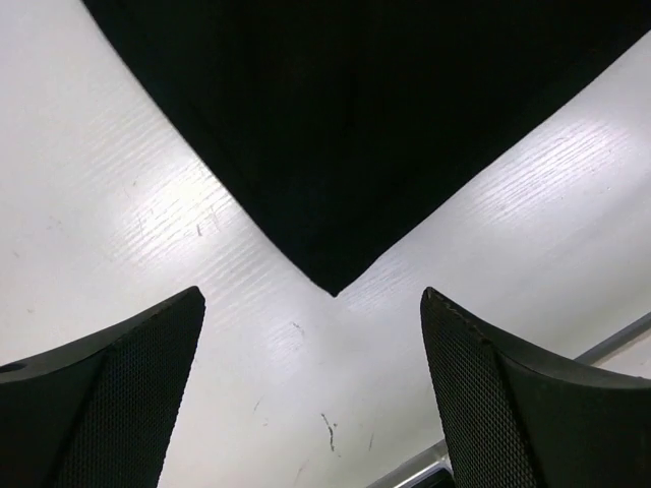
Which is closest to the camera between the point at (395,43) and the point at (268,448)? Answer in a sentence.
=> The point at (395,43) and the point at (268,448) differ in depth, and the closer of them is the point at (395,43).
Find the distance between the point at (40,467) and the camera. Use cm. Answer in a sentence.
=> The point at (40,467) lies at roughly 7 cm from the camera.
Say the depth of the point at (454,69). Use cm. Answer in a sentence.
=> Measured from the camera, the point at (454,69) is 26 cm away.
